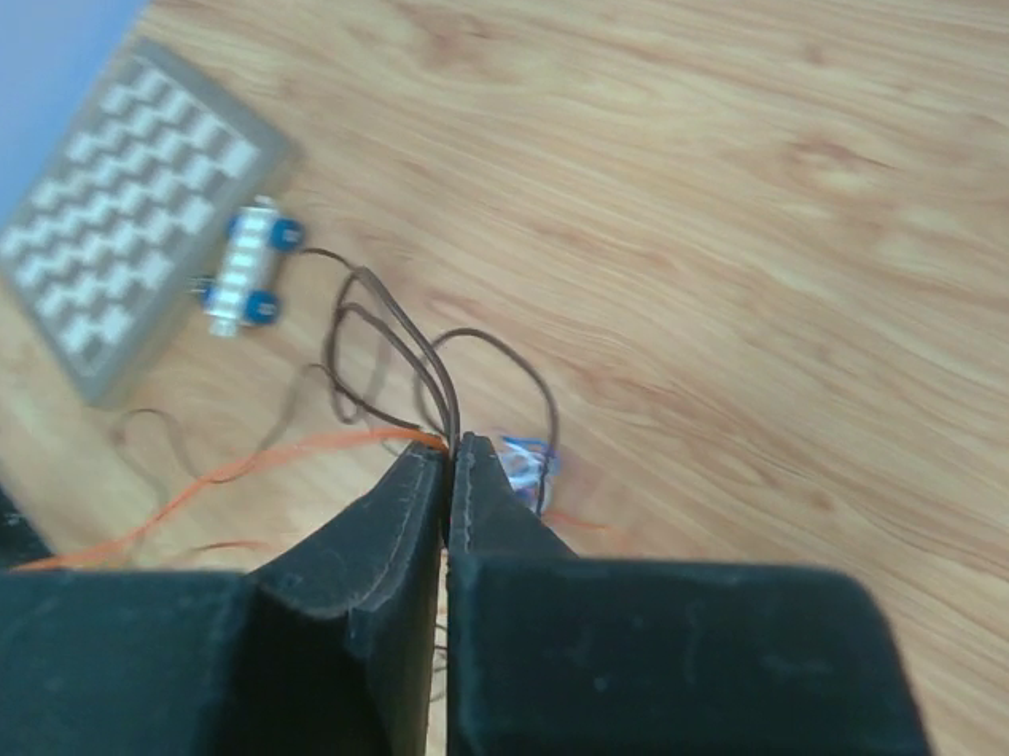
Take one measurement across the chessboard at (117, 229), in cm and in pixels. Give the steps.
Physical size ~ 28.6 cm
Edge pixels: (44, 334), (218, 86)
Size in pixels = sqrt((218 - 44)**2 + (334 - 86)**2) = 303 px
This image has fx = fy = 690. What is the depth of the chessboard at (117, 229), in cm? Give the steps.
Depth = focal length * physical size / size in pixels = 690 * 28.6 / 303 = 65.1 cm
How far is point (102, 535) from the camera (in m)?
0.58
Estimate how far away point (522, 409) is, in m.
0.45
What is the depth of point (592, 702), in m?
0.03
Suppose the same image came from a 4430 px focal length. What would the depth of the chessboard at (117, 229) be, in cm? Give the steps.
Depth = focal length * physical size / size in pixels = 4430 * 28.6 / 303 = 418.1 cm
